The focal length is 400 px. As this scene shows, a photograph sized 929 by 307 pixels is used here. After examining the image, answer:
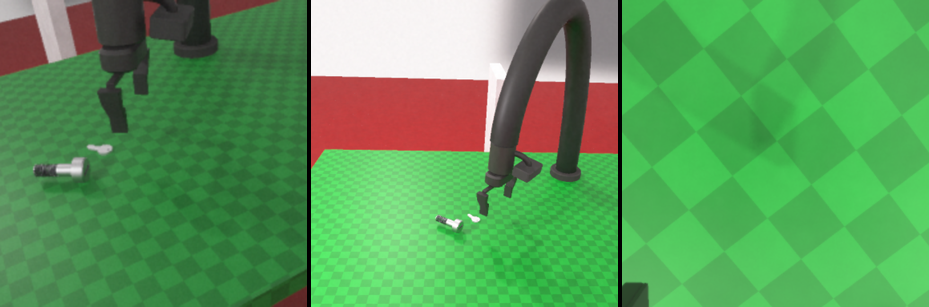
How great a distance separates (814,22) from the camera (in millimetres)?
133

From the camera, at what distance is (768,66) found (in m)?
0.135

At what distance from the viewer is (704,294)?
0.146 m

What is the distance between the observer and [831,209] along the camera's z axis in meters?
0.143

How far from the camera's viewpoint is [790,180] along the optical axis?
141 mm

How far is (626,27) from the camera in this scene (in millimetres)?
131

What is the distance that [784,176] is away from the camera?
141 mm

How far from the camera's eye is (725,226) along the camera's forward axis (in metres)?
0.143

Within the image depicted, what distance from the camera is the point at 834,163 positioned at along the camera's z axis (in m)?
0.141
